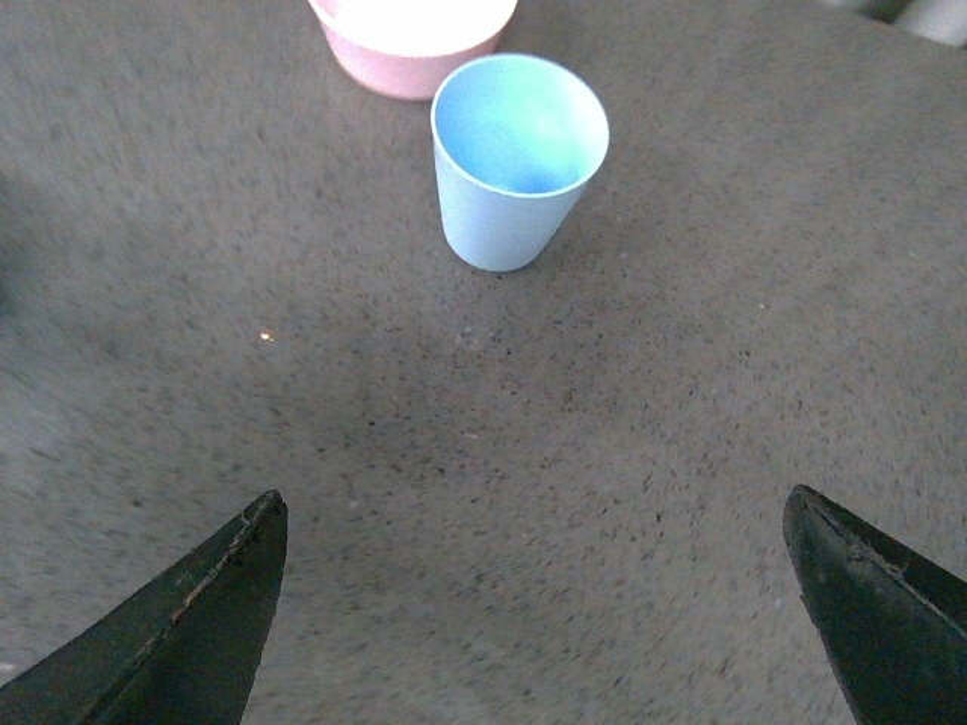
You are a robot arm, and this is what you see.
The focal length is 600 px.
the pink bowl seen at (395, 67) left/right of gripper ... Left
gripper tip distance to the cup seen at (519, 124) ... 24.1 cm
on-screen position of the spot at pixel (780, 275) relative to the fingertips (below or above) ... Above
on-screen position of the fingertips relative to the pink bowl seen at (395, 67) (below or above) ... Below
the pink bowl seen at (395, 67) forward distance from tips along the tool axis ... 28.8 cm
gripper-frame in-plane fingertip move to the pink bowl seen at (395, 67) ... Left 5.7 cm, up 4.9 cm
